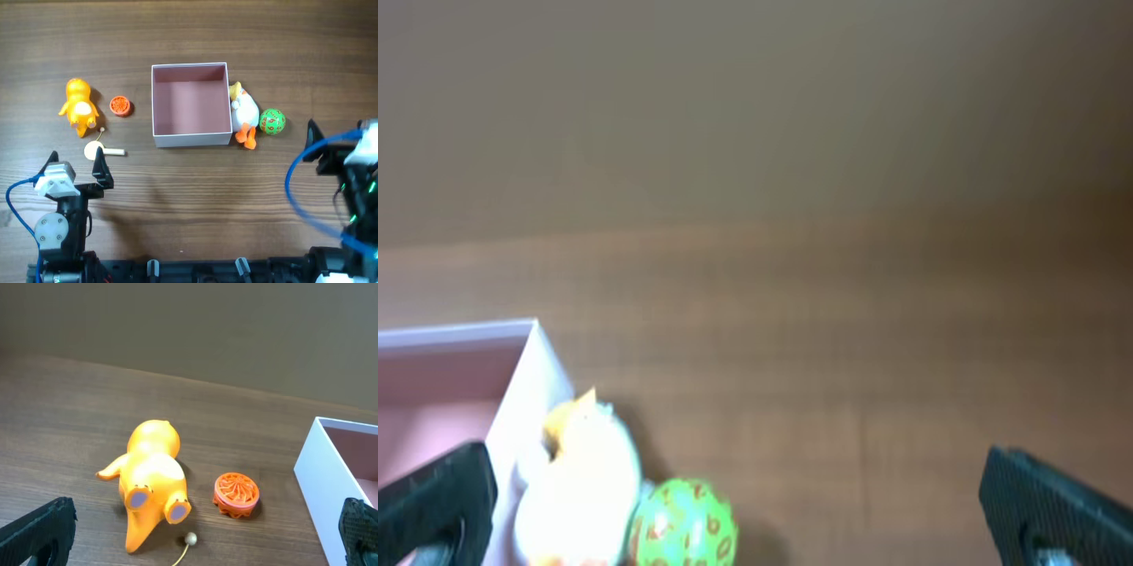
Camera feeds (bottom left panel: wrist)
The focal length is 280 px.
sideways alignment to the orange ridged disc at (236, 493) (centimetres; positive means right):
+3.1
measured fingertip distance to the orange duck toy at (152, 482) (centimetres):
15.7
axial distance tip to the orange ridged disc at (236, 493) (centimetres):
16.8
